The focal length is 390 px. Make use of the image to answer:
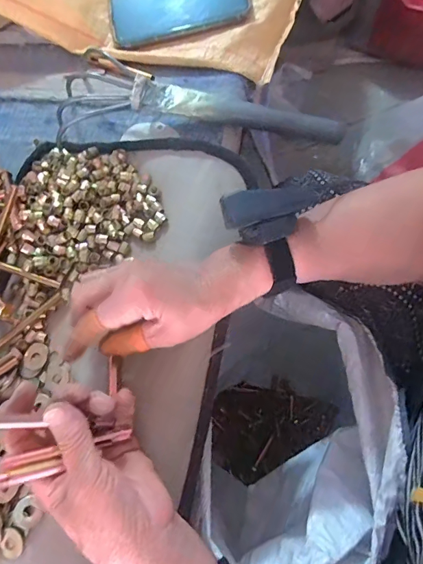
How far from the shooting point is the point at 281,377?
0.751 meters

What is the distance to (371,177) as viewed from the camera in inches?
31.17

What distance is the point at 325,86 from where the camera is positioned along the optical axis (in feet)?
3.421

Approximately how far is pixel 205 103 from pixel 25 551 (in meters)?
0.415

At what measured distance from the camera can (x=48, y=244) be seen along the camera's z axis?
0.366 m

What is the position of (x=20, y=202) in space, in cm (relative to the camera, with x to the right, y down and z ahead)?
(-18.4, -7.7, 37.4)

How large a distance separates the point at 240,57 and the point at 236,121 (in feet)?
0.272

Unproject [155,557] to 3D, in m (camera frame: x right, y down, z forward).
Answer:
(-0.035, 0.171, 0.248)

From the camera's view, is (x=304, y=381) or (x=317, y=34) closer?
(x=304, y=381)

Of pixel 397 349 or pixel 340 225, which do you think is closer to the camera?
pixel 340 225

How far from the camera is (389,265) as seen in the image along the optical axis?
1.133 ft

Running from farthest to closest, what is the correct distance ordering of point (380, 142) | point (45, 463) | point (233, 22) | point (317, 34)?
point (317, 34)
point (380, 142)
point (233, 22)
point (45, 463)

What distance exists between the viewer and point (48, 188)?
0.378 metres

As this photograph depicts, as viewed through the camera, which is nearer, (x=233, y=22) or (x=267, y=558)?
(x=267, y=558)

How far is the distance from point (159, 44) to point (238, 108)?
0.443ft

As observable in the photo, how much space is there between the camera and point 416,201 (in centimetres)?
34.2

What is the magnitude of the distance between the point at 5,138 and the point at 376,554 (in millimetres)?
555

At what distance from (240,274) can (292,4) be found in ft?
1.213

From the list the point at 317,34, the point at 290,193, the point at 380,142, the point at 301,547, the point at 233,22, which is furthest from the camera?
the point at 317,34

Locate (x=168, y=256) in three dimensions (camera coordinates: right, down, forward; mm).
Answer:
(-41, -24, 370)

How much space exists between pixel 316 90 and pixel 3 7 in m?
0.825

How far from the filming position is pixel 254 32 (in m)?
0.440

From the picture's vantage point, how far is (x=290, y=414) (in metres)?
0.726
